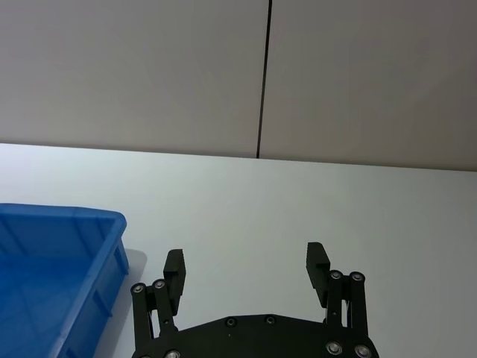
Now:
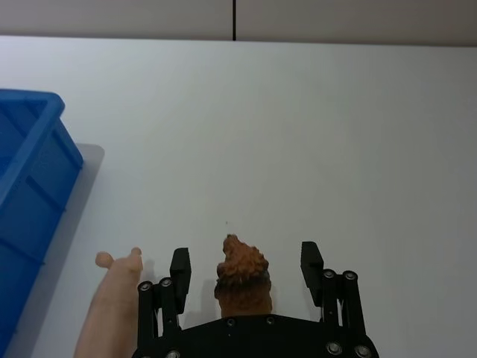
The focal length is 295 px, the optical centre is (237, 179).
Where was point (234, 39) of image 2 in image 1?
[257, 156]
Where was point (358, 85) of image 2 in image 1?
[367, 203]
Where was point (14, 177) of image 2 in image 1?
[87, 291]
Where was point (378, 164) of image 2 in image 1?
[392, 281]
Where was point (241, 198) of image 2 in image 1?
[270, 310]
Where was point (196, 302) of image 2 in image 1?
out of view
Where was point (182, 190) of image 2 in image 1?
[217, 300]
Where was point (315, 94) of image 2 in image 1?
[331, 210]
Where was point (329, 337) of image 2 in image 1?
on the gripper
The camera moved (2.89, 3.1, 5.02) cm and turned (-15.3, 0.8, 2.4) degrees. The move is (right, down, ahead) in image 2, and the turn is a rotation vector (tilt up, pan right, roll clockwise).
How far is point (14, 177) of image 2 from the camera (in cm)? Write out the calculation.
Same point in image 1: (87, 291)
Lens distortion: small
Without the rotation = (87, 291) rotated by (15.3, -0.8, -2.4) degrees = (94, 214)
Disparity in x = 94 - 14 = 80 px
Pixels from centre = 94 - 237 = -143 px
Depth = (focal length * move right - pixels from centre * move ahead) / disparity = (295 * 2.89 - (-143) * 5.02) / 80 = (852.55 - (-717.86)) / 80 = 1570.41 / 80 = 19.6 cm
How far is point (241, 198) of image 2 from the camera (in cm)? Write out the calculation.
Same point in image 1: (270, 310)
Lens distortion: small
Without the rotation = (270, 310) rotated by (15.3, -0.8, -2.4) degrees = (267, 222)
Disparity in x = 267 - 241 = 26 px
Pixels from centre = 267 - 237 = 30 px
Depth = (focal length * move right - pixels from centre * move ahead) / disparity = (295 * 2.89 - 30 * 5.02) / 26 = (852.55 - 150.6) / 26 = 701.95 / 26 = 27.0 cm
